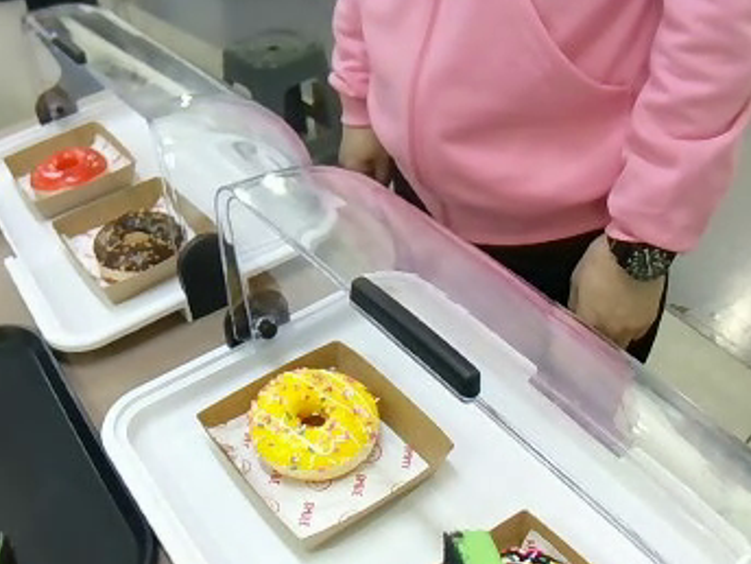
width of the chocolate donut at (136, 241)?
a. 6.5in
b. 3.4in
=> b
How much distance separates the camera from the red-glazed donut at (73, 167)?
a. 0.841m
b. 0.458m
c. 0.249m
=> a
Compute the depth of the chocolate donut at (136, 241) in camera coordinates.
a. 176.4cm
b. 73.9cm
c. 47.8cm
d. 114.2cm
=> b
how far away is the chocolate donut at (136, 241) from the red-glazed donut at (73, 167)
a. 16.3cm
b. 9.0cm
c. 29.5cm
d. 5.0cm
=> a
